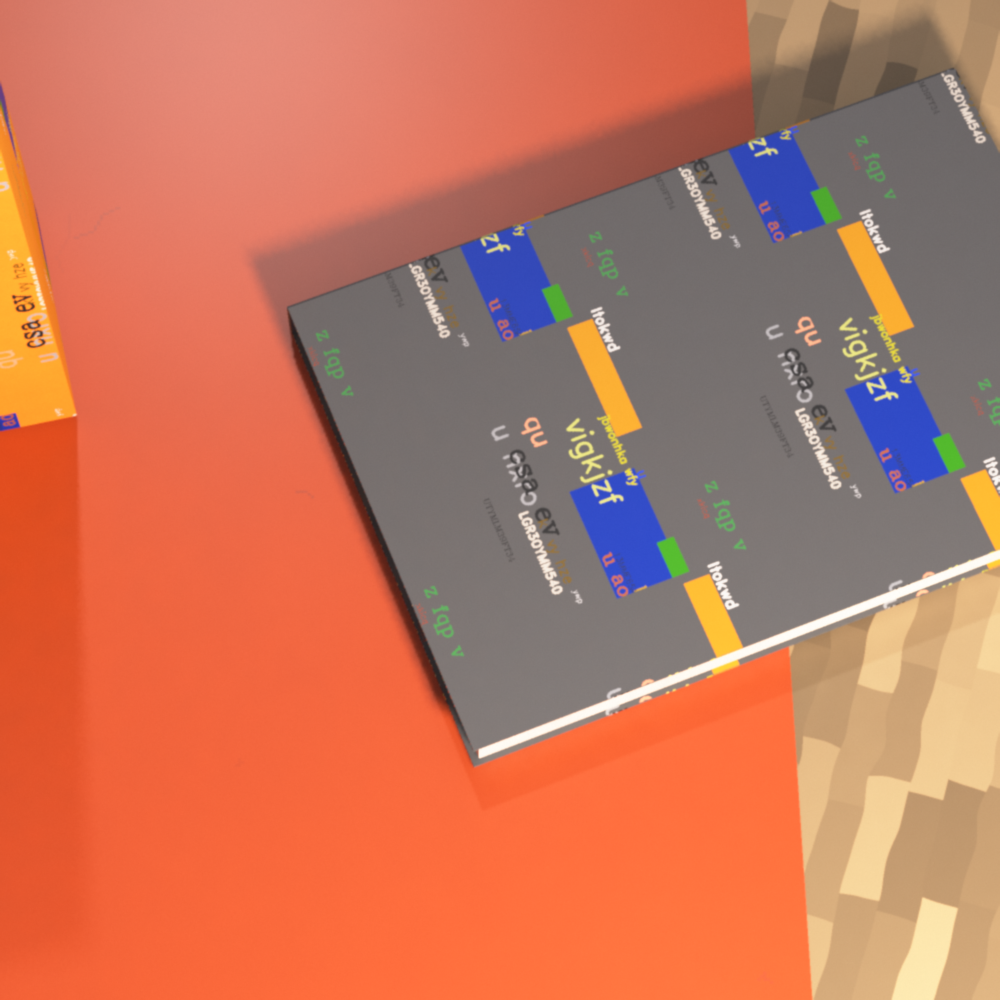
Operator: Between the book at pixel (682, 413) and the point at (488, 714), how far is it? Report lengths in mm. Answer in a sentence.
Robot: It comes to 96 millimetres.
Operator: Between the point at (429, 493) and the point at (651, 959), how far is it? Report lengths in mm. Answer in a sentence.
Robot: It comes to 131 millimetres.
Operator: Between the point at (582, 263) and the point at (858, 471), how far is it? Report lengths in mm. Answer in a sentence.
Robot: It comes to 92 millimetres.
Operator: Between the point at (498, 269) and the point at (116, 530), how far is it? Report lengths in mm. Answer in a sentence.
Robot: It comes to 121 millimetres.
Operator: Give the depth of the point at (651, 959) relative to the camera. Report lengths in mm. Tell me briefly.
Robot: Depth: 804 millimetres.
